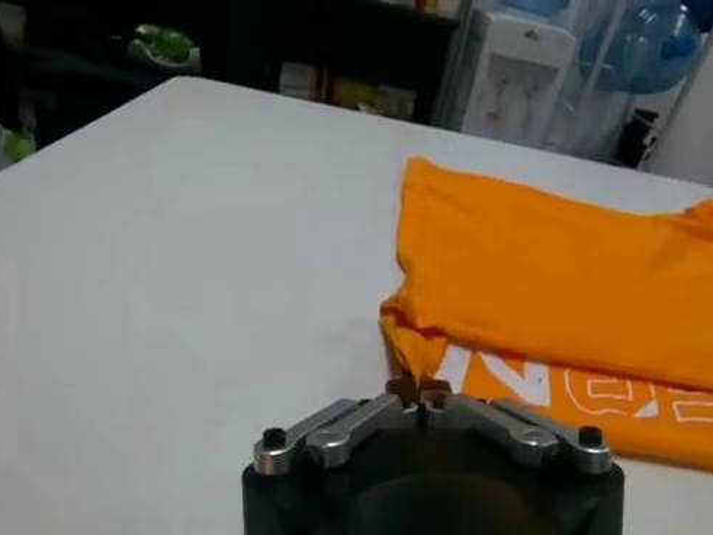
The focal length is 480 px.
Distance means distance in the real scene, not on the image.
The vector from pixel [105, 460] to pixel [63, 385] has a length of 4 centimeters.
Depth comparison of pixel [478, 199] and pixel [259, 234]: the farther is pixel [478, 199].
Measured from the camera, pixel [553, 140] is 193 centimeters away.
